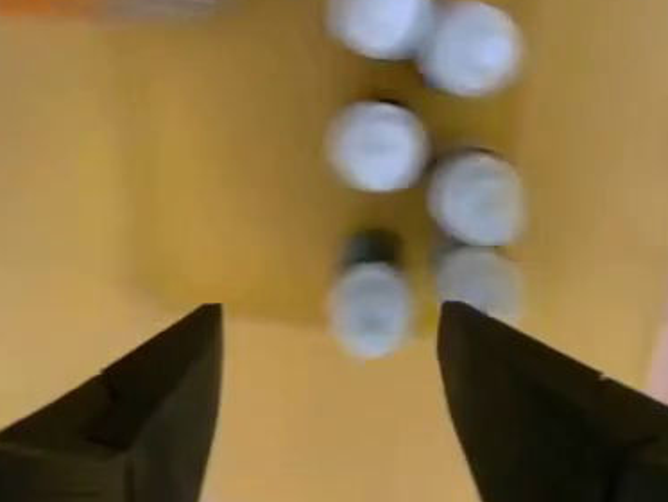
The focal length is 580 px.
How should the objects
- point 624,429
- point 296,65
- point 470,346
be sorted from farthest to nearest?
point 296,65 > point 470,346 > point 624,429

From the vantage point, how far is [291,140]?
0.17 m

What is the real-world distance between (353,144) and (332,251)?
0.06 m

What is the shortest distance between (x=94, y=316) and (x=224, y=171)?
69mm

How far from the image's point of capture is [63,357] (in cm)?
19.6

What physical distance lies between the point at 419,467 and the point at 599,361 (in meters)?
0.07

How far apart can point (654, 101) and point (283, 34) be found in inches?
3.99

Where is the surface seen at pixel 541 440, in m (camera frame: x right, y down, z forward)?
(0.026, 0.024, 0.076)

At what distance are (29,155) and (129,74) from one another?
42 mm

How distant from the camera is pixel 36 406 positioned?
203 mm

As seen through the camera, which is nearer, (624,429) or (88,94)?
(624,429)

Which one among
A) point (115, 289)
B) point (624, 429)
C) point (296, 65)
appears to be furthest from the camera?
point (115, 289)

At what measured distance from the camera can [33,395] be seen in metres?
0.20

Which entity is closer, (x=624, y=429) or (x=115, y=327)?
(x=624, y=429)

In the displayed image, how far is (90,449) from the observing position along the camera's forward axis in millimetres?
55

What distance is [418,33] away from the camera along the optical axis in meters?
0.12

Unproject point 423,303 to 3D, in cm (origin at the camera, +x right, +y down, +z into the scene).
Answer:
(2.6, 1.6, 17.9)

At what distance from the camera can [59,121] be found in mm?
168

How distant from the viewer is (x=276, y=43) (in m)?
0.16

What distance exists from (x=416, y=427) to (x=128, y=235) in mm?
113

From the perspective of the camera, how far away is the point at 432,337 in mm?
185

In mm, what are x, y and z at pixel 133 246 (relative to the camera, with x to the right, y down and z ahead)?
(-64, -1, 181)
